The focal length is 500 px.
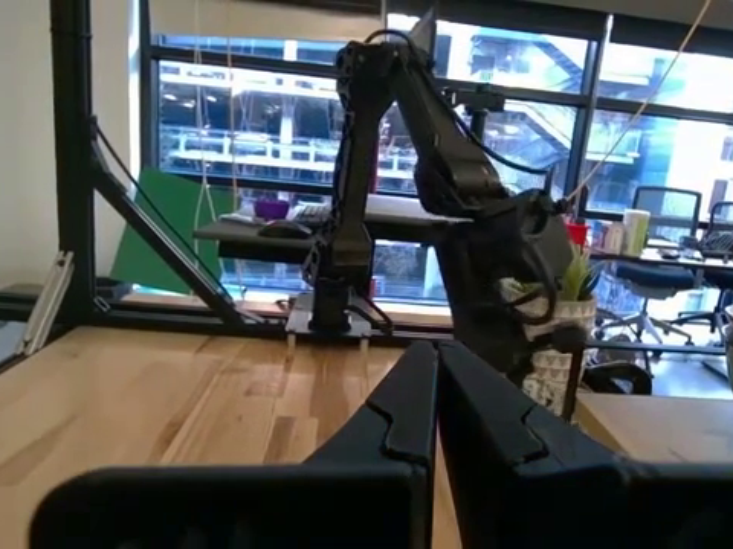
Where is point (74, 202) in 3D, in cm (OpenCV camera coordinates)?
(-39.3, -9.8, 68.4)

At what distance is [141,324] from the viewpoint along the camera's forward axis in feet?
2.401

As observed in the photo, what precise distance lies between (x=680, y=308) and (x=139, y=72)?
13.048 ft

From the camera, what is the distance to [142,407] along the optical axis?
0.518 meters

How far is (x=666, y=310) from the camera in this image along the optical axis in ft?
11.281

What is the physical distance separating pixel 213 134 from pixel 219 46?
1.833 feet

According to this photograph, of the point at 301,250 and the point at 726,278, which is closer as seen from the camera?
the point at 301,250

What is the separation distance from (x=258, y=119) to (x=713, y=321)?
3.500m

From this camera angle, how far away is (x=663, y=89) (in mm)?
3348

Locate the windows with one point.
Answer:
(536,139)

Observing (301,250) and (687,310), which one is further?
(687,310)

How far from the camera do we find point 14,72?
2803mm

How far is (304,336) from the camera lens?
73.0 centimetres

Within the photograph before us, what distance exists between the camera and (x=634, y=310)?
3.240 metres

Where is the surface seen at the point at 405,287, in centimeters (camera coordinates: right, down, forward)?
(27.1, 8.9, 336.6)

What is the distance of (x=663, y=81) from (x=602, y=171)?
0.728 meters

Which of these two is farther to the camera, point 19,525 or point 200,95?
point 200,95

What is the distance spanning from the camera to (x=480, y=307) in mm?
444
